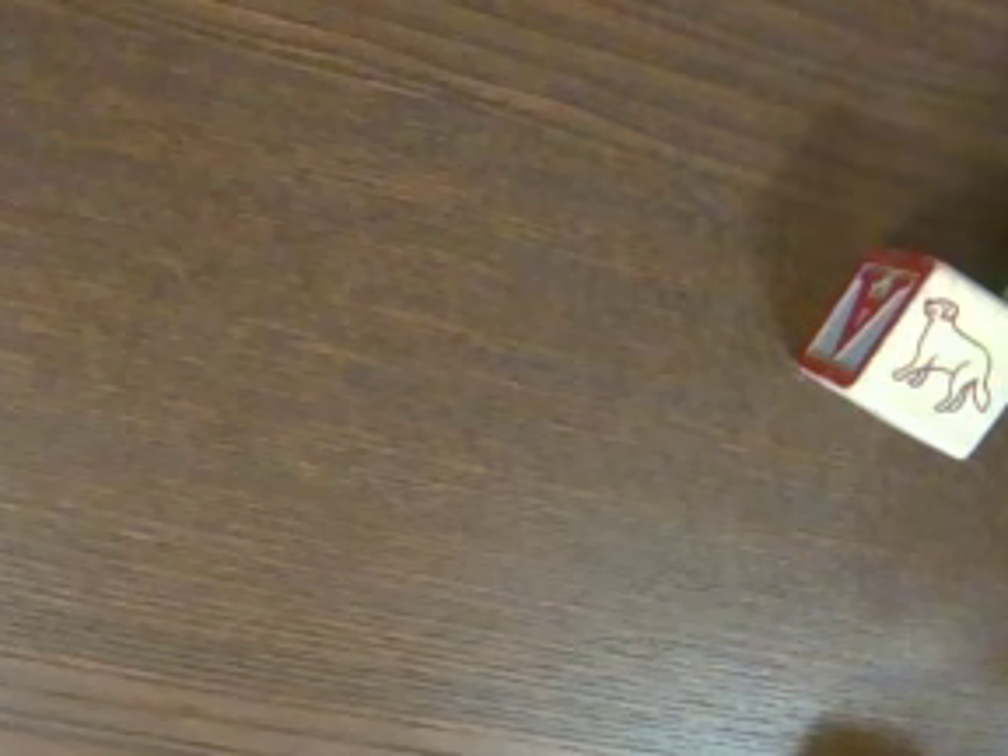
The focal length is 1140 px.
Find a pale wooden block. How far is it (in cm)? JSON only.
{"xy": [922, 351], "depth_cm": 22.2}
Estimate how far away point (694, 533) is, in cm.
26.5
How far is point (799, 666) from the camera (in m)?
0.277
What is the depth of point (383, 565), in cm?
26.5
